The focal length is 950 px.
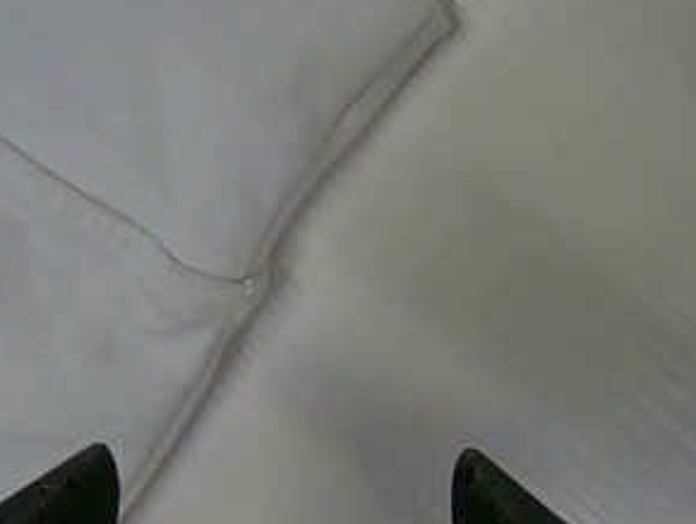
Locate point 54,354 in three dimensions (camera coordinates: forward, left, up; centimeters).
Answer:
(20.4, 6.5, -2.0)

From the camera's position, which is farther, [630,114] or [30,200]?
[30,200]

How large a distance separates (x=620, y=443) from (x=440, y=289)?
0.157 ft

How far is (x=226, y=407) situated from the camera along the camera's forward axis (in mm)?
206

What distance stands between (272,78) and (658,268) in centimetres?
8.0

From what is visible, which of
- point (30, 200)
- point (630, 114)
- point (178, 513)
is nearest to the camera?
point (630, 114)

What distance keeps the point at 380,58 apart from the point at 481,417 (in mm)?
74

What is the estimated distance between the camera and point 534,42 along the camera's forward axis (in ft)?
0.561

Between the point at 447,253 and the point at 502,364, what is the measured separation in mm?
25

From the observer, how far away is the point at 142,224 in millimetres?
193

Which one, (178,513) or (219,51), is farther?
(178,513)

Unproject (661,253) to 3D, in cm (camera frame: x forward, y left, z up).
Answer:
(17.6, -5.8, 0.1)

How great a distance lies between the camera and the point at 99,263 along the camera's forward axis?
19.6cm

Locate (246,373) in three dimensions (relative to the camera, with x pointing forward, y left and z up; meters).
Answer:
(0.202, 0.022, -0.024)

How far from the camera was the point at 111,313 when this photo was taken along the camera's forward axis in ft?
0.651

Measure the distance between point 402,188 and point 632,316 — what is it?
0.050m

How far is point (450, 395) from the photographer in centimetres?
19.3

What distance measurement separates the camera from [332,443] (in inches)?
7.97

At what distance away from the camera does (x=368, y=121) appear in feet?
0.594

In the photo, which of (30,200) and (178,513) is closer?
(30,200)

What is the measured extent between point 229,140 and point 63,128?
0.114 ft

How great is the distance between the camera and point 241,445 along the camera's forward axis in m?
0.208

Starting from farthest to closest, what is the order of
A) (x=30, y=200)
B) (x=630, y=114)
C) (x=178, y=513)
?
(x=178, y=513)
(x=30, y=200)
(x=630, y=114)
